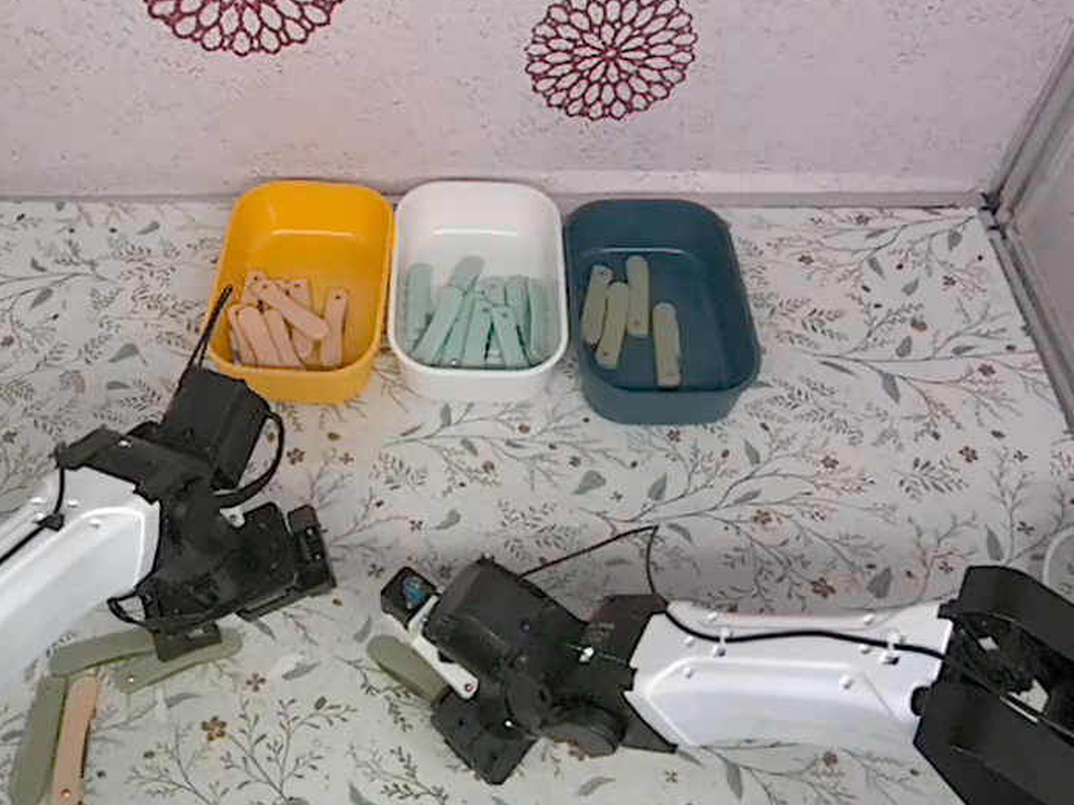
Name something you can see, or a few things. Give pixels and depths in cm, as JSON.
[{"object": "white plastic storage box", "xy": [514, 229], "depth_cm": 117.0}]
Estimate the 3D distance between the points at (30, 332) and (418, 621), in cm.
59.2
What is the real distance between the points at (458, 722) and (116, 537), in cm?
31.2
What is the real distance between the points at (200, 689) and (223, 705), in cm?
2.2
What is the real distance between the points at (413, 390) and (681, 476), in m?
0.254
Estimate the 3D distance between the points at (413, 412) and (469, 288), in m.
0.156
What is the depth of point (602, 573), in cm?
96.8
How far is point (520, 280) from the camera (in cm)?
115.4
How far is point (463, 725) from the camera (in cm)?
78.6
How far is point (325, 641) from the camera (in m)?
0.928
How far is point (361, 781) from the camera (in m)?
0.860
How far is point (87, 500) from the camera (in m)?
0.603
